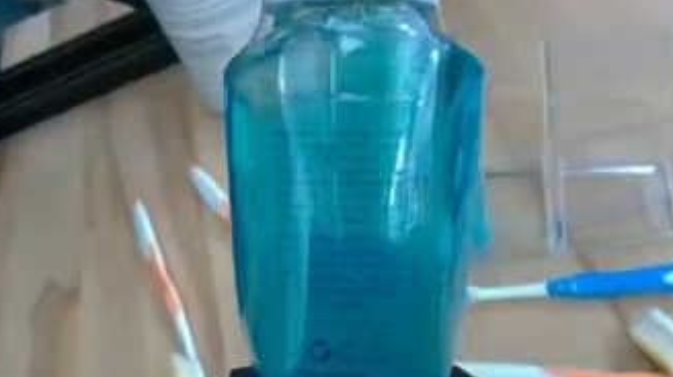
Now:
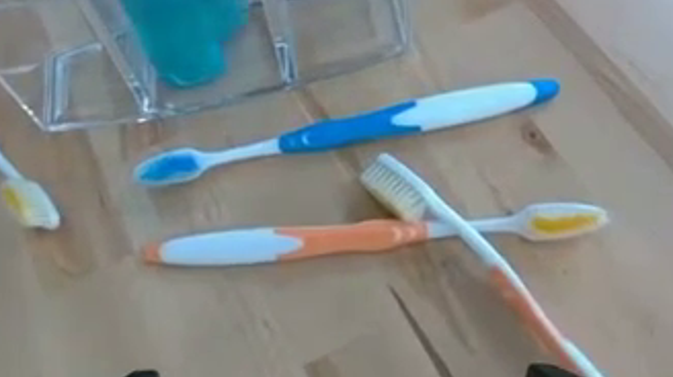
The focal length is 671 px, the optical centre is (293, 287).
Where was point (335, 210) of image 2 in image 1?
[600, 356]
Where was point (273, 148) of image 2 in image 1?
[541, 291]
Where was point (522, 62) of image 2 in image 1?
out of view
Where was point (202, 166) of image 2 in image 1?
[470, 300]
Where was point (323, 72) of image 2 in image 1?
[591, 225]
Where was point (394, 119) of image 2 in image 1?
[666, 278]
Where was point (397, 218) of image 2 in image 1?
[667, 373]
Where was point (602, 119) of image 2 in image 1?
out of view
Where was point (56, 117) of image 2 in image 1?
hidden
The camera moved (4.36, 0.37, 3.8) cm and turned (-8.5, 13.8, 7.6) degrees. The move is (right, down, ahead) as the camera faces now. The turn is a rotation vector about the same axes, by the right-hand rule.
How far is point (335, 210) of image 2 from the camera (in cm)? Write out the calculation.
Match in image 1: (600, 356)
Lens distortion: small
Without the rotation = (600, 356) rotated by (8.5, -13.8, -7.6) degrees = (420, 227)
Shift in x = 420 − 335 = 85 px
Pixels from centre = 420 − 293 = 127 px
Depth = (focal length × move right − pixels from centre × move ahead) / shift = (671 × 4.36 − 127 × 3.8) / 85 = (2925.56 − 482.6) / 85 = 2442.96 / 85 = 28.7 cm
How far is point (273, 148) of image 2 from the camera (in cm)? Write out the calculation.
Match in image 1: (541, 291)
Lens distortion: small
Without the rotation = (541, 291) rotated by (8.5, -13.8, -7.6) degrees = (363, 172)
Shift in x = 363 − 273 = 90 px
Pixels from centre = 363 − 293 = 70 px
Depth = (focal length × move right − pixels from centre × move ahead) / shift = (671 × 4.36 − 70 × 3.8) / 90 = (2925.56 − 266) / 90 = 2659.56 / 90 = 29.6 cm
